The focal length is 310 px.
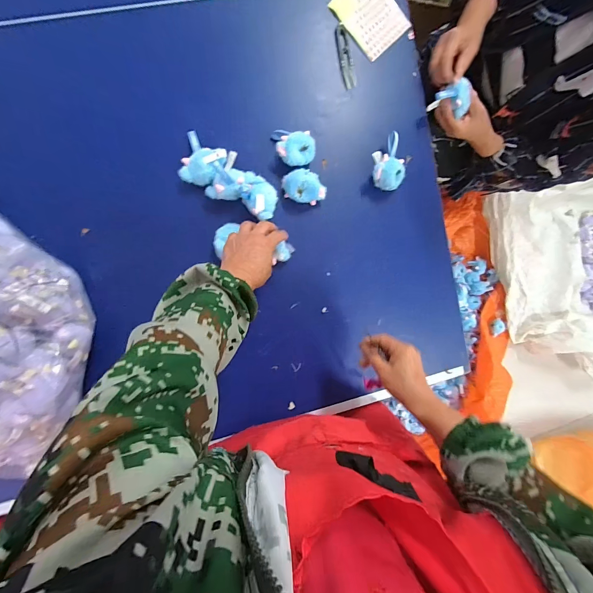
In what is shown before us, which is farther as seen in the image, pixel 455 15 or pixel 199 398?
pixel 455 15

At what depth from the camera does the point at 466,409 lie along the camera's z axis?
3.947ft

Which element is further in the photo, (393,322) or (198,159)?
(393,322)

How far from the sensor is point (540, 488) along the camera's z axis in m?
0.296

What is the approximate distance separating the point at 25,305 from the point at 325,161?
501 mm

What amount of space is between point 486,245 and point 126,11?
122.4cm

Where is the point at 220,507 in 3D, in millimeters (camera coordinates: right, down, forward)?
(-40, 113, 165)

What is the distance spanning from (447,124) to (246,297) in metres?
0.508

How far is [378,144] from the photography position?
1.854ft

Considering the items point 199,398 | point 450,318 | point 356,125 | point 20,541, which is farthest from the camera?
point 450,318

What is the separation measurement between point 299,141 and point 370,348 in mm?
355

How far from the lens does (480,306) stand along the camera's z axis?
3.966 feet

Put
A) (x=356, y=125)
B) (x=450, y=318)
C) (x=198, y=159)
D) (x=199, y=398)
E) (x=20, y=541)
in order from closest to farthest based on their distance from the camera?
(x=20, y=541)
(x=199, y=398)
(x=198, y=159)
(x=356, y=125)
(x=450, y=318)

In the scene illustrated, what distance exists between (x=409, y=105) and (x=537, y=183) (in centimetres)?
34.8

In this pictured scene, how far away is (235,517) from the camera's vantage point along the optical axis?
6.38 inches

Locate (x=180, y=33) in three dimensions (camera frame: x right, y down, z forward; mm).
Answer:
(-206, -467, 548)

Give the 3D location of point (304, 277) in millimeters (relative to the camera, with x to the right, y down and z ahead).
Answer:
(15, -35, 570)

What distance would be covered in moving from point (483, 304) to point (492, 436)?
3.340ft

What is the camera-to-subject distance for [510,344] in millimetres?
1271

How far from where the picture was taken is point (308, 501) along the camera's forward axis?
188mm

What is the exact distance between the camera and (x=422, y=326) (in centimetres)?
61.5

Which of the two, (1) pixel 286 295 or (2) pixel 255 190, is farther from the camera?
(1) pixel 286 295

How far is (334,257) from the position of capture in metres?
0.575
